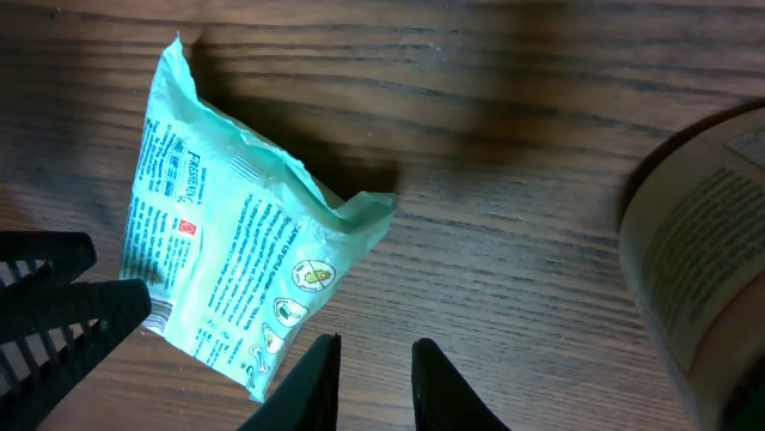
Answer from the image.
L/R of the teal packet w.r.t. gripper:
Left
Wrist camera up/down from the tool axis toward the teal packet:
Up
